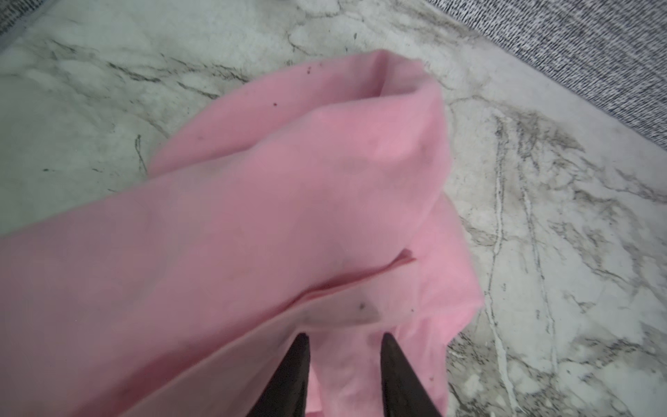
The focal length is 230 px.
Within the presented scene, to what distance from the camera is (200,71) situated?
164mm

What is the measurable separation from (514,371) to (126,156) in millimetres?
291

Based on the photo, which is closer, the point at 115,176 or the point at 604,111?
the point at 115,176

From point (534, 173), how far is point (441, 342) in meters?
0.185

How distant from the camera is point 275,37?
0.186 meters

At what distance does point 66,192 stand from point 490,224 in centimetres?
28.3

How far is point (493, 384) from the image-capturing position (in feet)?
0.528

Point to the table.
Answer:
[541,253]

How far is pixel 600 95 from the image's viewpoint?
0.940 ft

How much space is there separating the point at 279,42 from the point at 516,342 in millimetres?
281

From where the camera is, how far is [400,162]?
108 millimetres

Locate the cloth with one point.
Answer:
(288, 198)

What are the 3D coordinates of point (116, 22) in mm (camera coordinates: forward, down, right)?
(159, -122, -154)

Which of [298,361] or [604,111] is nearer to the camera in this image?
[298,361]

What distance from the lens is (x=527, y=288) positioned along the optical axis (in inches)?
7.31

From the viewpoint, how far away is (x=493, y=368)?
0.536ft

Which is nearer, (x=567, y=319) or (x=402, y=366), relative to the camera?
(x=402, y=366)

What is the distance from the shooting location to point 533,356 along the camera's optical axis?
17.3 centimetres

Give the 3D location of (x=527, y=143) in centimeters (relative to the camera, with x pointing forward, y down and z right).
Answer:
(22.4, -6.3, 17.8)
